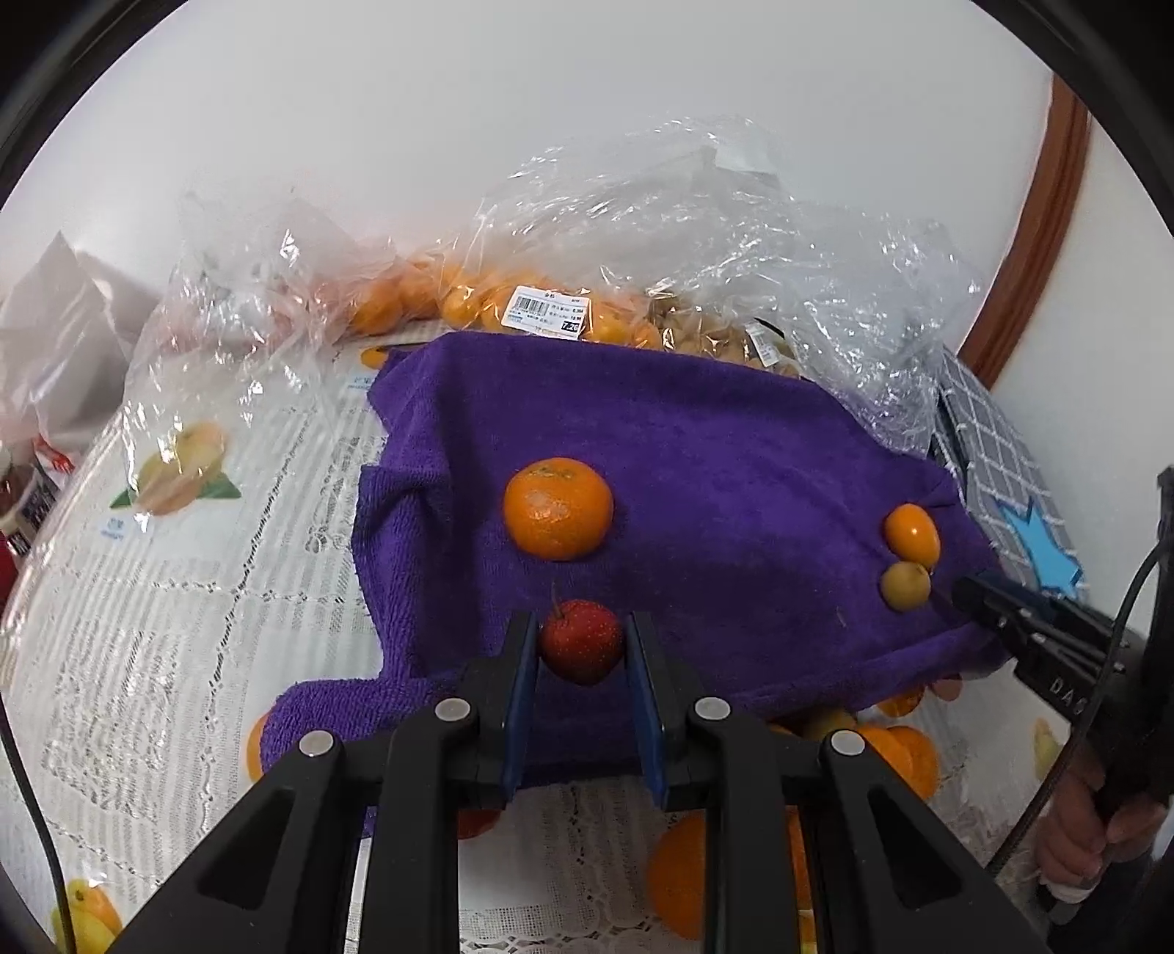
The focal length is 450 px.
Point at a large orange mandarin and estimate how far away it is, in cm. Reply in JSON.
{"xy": [556, 505], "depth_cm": 16.0}
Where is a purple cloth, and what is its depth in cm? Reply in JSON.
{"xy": [752, 492], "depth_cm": 23.4}
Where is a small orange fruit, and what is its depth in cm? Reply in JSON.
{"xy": [910, 534], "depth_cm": 20.9}
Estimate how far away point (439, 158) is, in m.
0.278
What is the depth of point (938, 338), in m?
0.256
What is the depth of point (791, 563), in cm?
20.1
